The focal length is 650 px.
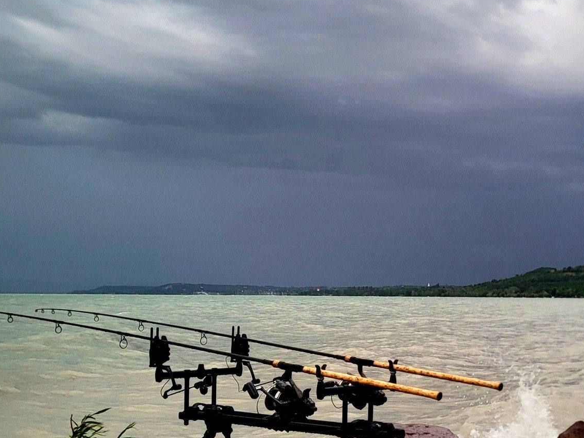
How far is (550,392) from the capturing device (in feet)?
67.8

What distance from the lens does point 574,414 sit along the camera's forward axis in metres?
17.7

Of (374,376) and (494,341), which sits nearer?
(374,376)

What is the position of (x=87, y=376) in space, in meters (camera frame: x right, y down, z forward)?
(-7.88, 6.10, 24.80)

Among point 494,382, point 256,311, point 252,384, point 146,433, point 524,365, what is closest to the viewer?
point 494,382

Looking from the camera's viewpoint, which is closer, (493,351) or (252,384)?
(252,384)

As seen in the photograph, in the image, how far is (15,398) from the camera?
2108cm

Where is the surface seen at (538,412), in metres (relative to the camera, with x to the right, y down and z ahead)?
(6.71, 5.29, 17.63)

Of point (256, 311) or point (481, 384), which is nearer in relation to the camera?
point (481, 384)

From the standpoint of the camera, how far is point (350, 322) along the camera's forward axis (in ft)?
174

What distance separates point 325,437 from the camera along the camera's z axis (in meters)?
15.3

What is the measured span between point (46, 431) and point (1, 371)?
10873 millimetres

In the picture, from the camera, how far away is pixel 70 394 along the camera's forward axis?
21.5 meters

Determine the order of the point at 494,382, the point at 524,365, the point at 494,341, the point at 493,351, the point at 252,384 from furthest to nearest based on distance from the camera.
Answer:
1. the point at 494,341
2. the point at 493,351
3. the point at 524,365
4. the point at 252,384
5. the point at 494,382

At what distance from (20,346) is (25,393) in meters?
13.4

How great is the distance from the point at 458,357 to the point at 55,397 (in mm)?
16869

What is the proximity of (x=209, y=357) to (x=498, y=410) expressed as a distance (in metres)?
14.0

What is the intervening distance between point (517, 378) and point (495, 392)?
6.64ft

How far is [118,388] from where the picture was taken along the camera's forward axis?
22.3 metres

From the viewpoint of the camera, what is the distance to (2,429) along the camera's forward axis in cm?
1735

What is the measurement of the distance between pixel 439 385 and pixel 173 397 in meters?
9.01

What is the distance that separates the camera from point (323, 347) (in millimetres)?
29985

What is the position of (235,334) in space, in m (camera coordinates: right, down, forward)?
(-0.62, 1.25, 6.99)
